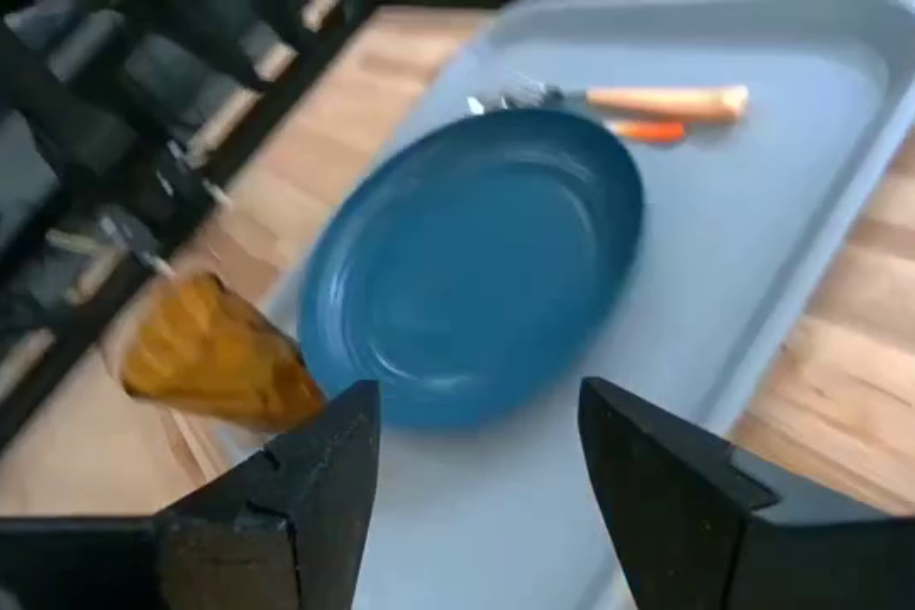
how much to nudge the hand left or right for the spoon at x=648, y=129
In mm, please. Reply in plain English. I'd say 132 millimeters to the right.
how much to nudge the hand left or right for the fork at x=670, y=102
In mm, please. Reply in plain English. I'd say 145 millimeters to the right.
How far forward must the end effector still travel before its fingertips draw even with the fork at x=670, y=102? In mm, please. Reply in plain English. The fork at x=670, y=102 is 288 millimeters ahead.
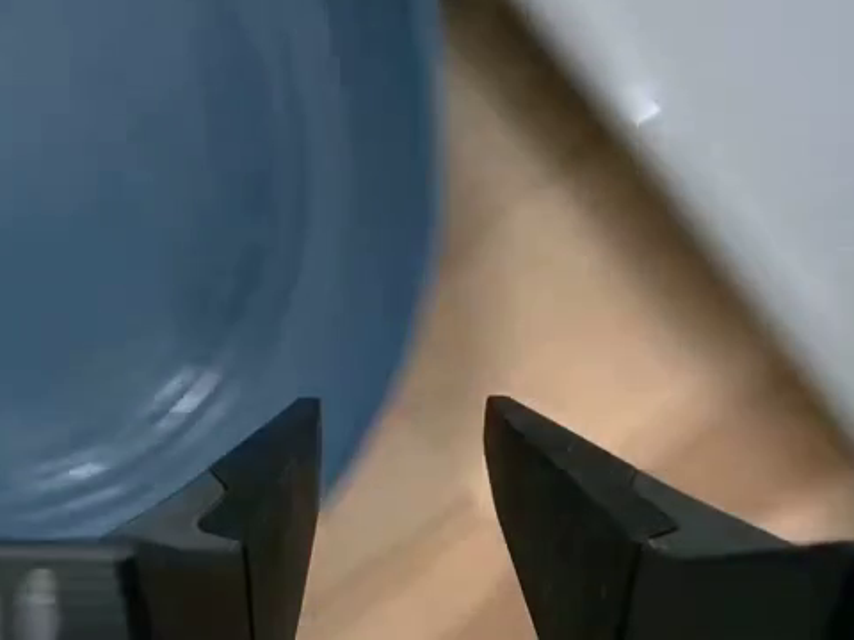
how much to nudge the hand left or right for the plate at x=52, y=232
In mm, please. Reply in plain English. I'd say 85 millimeters to the left.
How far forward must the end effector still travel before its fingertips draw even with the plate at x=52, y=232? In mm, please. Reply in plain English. The plate at x=52, y=232 is 42 millimeters ahead.
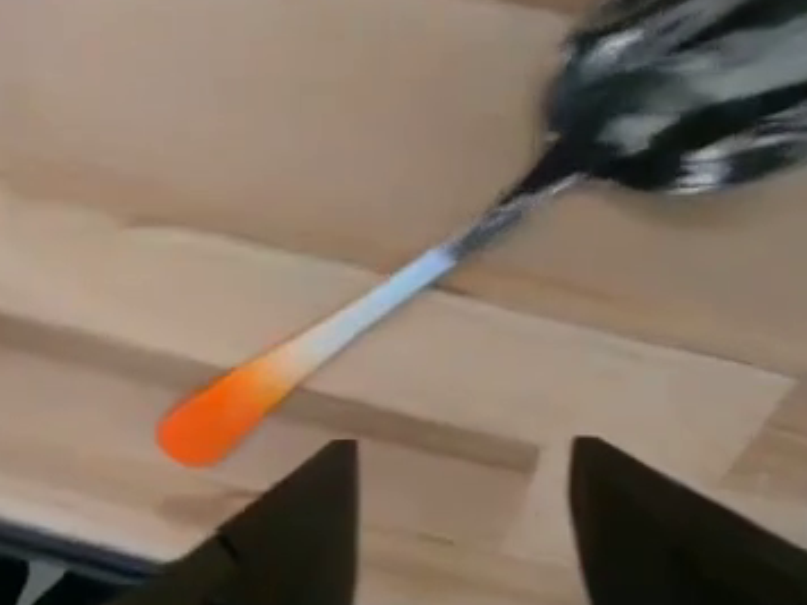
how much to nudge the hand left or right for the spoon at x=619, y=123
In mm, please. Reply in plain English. I'd say 24 millimeters to the right.
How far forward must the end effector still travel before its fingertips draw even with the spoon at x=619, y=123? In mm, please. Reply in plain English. The spoon at x=619, y=123 is 25 millimeters ahead.
